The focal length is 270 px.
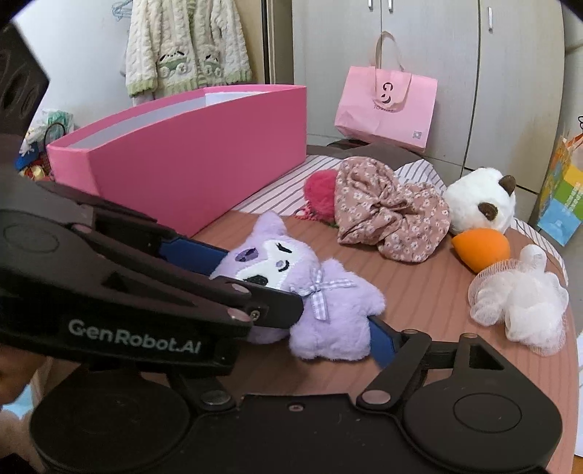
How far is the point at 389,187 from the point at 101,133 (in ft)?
1.175

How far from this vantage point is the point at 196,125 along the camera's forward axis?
0.191 metres

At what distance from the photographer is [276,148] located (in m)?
0.304

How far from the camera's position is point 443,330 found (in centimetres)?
15.7

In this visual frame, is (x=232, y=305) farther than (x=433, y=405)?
Yes

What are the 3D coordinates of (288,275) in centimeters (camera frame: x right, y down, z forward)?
(-0.3, 0.9, 14.3)

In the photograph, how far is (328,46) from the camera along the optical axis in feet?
2.575

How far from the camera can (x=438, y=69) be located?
2.176 feet

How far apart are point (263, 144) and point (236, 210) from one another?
0.267 ft

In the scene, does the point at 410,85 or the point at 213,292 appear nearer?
the point at 213,292

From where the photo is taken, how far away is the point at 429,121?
0.687 metres

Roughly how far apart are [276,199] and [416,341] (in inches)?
9.08

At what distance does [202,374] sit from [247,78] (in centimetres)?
127.0

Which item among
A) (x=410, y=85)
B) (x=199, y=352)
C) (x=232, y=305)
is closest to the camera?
(x=199, y=352)

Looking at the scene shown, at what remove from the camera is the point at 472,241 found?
190 mm

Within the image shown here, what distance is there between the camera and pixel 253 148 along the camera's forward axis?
26.7 centimetres

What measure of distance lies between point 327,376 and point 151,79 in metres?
1.101

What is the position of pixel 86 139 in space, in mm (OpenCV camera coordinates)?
(-270, -154, 250)

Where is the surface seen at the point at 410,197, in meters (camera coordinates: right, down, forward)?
(0.094, -0.050, 0.204)

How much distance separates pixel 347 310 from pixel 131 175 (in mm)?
167

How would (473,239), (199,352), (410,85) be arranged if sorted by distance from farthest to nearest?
(410,85), (473,239), (199,352)

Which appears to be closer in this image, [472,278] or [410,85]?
[472,278]

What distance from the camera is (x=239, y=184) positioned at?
27.1cm
